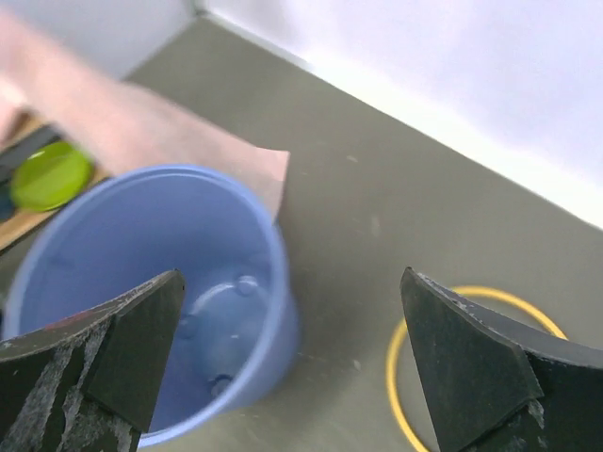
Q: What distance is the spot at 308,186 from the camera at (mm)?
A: I'd estimate 659 mm.
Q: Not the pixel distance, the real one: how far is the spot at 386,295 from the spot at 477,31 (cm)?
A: Around 39.0 cm.
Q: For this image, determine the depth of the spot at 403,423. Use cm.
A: It's roughly 47.8 cm from the lens.
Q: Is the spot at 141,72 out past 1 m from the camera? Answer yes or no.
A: No.
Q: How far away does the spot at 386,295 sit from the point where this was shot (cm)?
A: Roughly 56.1 cm.
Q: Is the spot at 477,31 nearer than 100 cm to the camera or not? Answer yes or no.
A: Yes.
